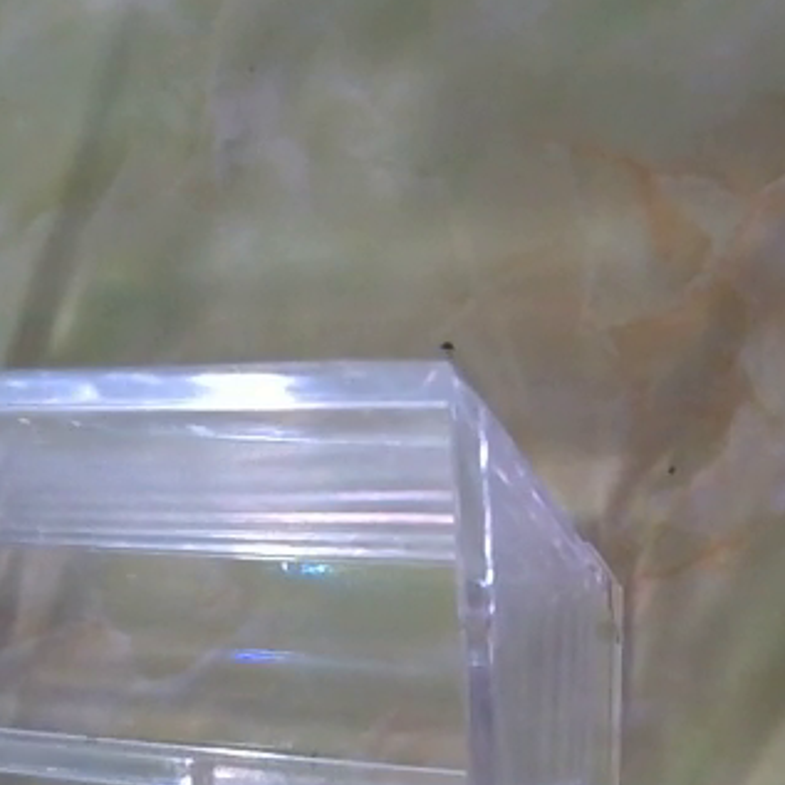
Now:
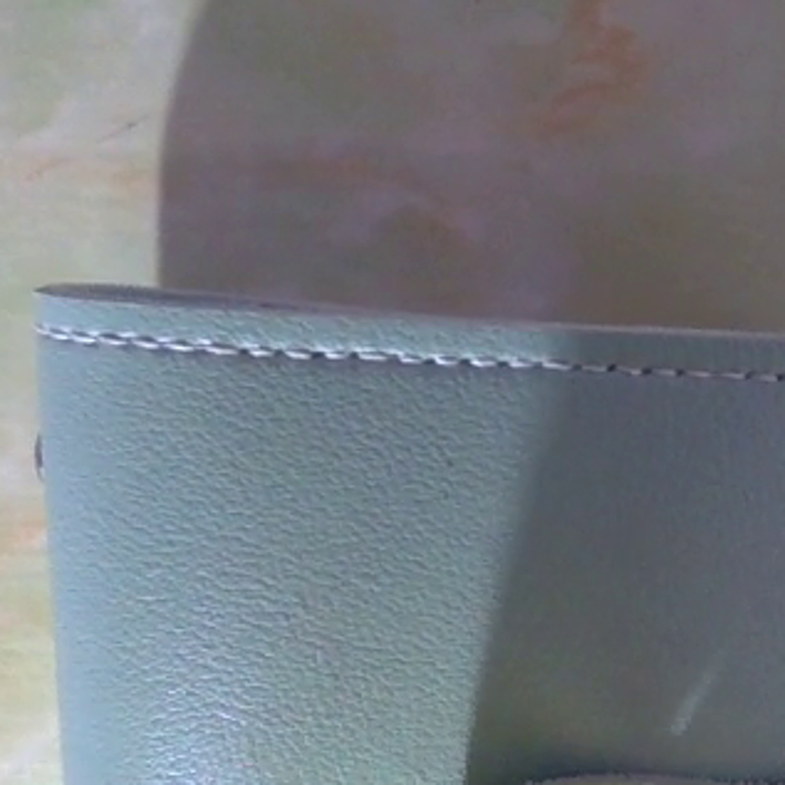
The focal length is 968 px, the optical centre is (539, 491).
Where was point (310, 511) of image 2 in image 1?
out of view
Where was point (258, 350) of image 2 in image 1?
out of view
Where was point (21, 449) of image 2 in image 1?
out of view
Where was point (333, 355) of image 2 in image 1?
out of view
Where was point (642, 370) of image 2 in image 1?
out of view
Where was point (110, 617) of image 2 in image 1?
out of view
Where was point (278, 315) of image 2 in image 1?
out of view
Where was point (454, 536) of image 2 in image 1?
out of view
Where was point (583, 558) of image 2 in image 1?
out of view
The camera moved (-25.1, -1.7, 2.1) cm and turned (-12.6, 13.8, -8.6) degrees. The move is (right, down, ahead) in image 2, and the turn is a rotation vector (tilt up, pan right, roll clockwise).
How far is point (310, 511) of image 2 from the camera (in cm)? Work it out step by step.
In image 1: out of view, so can't triangulate
Depth: about 8.2 cm
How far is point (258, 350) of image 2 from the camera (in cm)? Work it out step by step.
In image 1: out of view, so can't triangulate
Depth: about 7.8 cm
